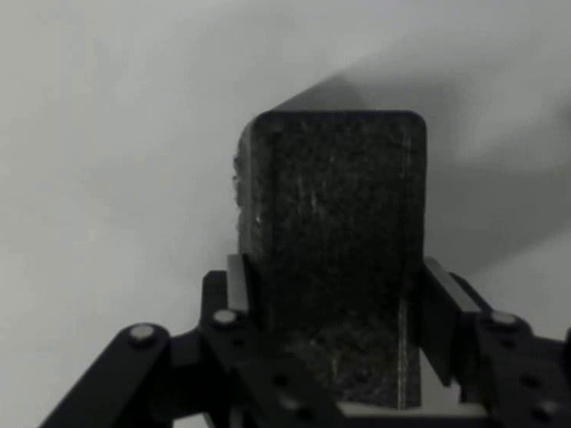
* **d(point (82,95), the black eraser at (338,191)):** 8.4 cm
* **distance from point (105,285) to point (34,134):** 5.3 cm
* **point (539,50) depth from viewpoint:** 19.2 cm
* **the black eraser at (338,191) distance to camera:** 14.8 cm
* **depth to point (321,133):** 14.6 cm
